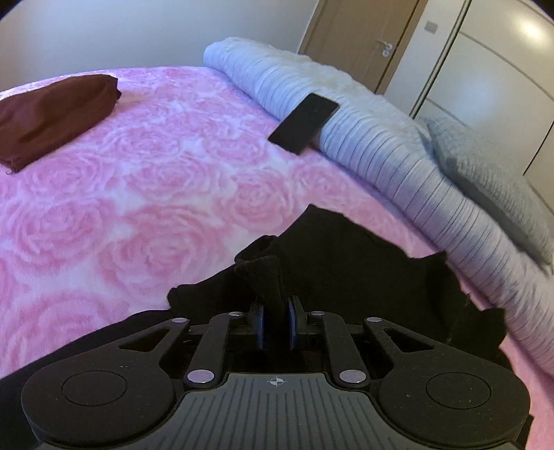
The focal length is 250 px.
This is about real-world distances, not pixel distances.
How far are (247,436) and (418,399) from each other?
0.038 m

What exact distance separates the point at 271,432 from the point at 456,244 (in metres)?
0.399

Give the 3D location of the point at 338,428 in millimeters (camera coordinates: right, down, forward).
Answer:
(13, 37, 38)

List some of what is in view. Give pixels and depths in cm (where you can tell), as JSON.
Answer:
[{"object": "wooden door", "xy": [364, 38]}, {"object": "folded maroon garment", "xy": [52, 114]}, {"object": "rolled white striped blanket", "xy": [398, 156]}, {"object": "grey pillow", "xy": [492, 180]}, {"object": "black phone", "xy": [305, 123], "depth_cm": 41.1}]

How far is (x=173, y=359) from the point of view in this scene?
67mm

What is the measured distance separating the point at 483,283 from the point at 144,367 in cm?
44.6

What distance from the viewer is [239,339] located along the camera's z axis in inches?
3.27

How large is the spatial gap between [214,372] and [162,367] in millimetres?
16

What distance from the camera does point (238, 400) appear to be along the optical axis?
0.048m

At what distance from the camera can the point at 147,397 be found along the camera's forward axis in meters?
0.044

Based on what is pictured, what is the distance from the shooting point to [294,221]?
0.289 metres

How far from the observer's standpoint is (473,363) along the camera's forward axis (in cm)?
4.9

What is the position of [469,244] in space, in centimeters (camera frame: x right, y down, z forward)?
(30.1, 1.0, 30.3)

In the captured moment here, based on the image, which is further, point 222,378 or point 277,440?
point 222,378

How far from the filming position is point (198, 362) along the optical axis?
0.200ft

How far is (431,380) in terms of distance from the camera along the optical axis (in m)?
0.047

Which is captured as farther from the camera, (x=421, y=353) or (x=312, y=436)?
(x=421, y=353)
